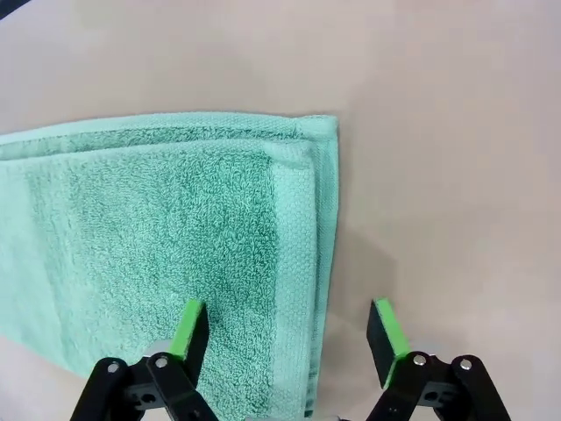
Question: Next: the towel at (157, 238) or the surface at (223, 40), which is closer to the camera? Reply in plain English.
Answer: Pretty sure it's the surface at (223, 40).

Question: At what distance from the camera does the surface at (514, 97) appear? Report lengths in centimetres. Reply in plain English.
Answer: Roughly 11.0 cm from the viewpoint.

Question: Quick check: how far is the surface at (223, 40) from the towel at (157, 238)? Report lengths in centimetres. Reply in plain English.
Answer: Looks like 10.1 cm.

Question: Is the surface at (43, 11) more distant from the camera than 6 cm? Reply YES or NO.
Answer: YES.

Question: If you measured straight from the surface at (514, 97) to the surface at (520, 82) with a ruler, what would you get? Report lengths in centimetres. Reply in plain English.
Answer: Best guess: 0.9 cm.

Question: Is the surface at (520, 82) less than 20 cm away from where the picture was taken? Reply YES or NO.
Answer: YES.

